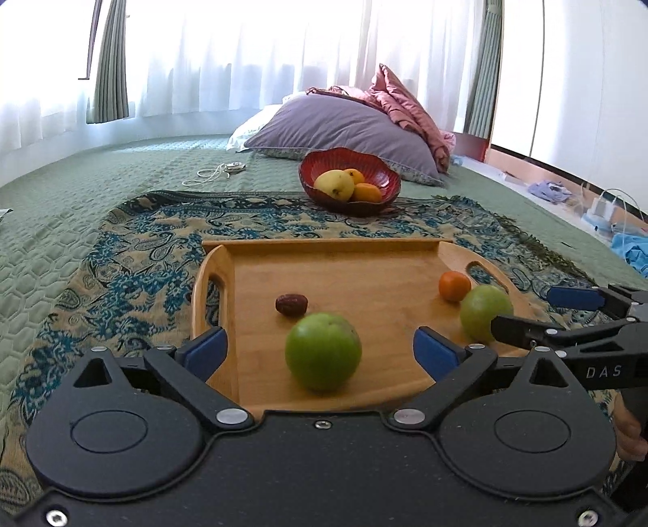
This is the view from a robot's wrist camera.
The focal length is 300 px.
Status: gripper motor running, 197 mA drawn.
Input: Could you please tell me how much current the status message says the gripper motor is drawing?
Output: The gripper motor is drawing 197 mA.
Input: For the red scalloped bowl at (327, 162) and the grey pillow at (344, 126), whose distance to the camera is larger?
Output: The grey pillow
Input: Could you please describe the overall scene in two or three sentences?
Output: A wooden tray with several pieces of fruit sits on a patterned cloth spread over a quilted green surface, with black gripper jaws in the foreground. Behind it are a bowl of fruit and a pillow, and sheer white curtains let in bright light.
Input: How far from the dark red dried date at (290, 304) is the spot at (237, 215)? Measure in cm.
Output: Around 27.8 cm
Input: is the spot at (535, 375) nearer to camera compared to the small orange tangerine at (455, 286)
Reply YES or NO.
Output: YES
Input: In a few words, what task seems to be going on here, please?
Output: Picking up or sorting fruit
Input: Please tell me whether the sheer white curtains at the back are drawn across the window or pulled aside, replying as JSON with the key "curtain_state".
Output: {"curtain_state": "drawn across"}
